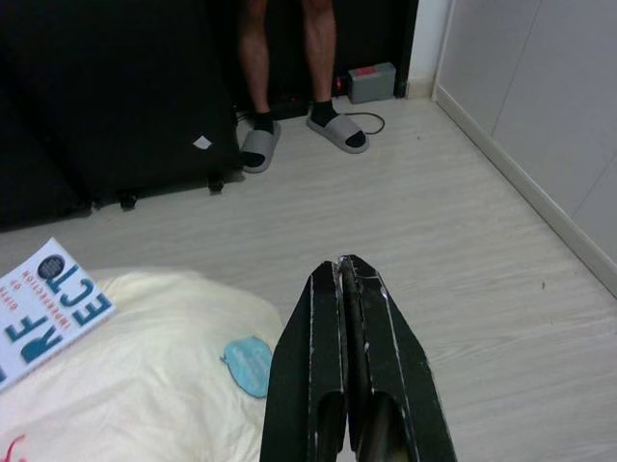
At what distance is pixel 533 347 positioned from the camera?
2.837ft

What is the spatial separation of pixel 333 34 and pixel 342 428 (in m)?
1.308

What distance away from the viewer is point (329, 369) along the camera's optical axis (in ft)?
0.230

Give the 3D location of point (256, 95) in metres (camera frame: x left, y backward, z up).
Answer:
(0.182, -1.292, 0.439)

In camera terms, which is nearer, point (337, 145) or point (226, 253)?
point (226, 253)

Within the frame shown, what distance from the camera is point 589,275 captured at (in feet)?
3.200

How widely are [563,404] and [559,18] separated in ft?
2.806

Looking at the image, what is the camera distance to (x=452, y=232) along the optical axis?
3.599 ft

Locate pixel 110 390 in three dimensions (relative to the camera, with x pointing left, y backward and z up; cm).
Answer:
(19.7, -38.3, -15.6)

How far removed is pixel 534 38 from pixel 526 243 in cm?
52.6

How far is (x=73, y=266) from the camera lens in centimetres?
48.1

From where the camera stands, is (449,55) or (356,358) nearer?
(356,358)

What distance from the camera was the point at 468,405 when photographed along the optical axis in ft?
2.604

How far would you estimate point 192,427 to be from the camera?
374 mm

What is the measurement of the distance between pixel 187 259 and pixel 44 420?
735 mm

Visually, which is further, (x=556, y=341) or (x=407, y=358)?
(x=556, y=341)

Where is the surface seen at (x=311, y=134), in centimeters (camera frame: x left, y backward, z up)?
(0.4, -146.2, 35.4)

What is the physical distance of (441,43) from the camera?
1420 mm

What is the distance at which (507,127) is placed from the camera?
1165mm

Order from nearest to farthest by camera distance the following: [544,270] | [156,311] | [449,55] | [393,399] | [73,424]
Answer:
[393,399], [73,424], [156,311], [544,270], [449,55]

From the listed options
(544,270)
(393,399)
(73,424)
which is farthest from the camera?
(544,270)
